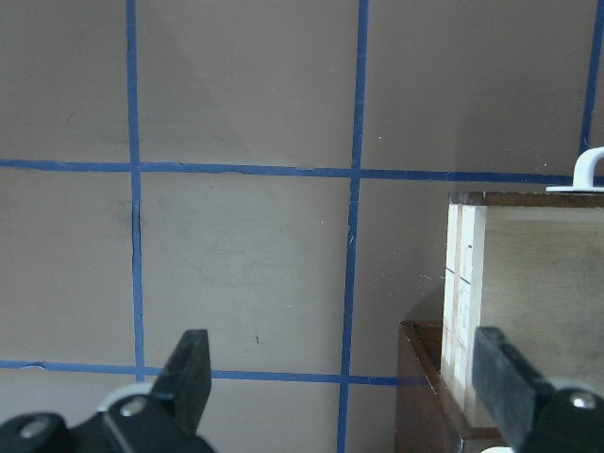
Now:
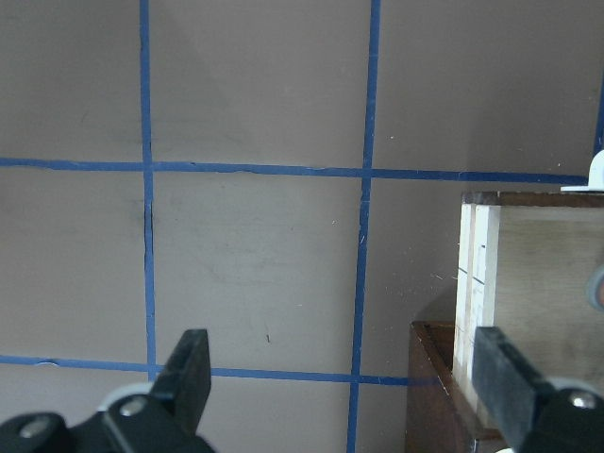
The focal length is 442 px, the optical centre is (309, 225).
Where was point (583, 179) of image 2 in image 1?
[569, 179]
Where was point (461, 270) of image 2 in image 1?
[448, 270]
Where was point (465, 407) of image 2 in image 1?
[453, 406]
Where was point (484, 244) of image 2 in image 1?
[471, 245]
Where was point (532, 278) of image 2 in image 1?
[519, 278]
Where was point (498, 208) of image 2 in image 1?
[484, 208]
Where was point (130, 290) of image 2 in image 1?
[118, 291]
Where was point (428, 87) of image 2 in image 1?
[416, 88]
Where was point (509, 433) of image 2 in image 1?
on the gripper
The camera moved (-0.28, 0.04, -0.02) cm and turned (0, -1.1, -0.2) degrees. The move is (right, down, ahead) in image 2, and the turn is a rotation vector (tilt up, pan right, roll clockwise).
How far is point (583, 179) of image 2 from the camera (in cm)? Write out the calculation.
Match in image 1: (569, 179)
Lens distortion: small
With the camera's turn undone = (569, 179) rotated by (0, 1.1, 0.2) degrees = (581, 179)
Parallax in x = 581 - 583 = -2 px, too small to triangulate
Depth by eye ≈ 46.7 cm
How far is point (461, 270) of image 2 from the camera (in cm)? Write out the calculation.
Match in image 1: (448, 270)
Lens distortion: small
With the camera's turn undone = (448, 270) rotated by (0, 1.1, 0.2) degrees = (457, 271)
Parallax in x = 457 - 461 = -4 px, too small to triangulate
Depth by eye ≈ 37.0 cm
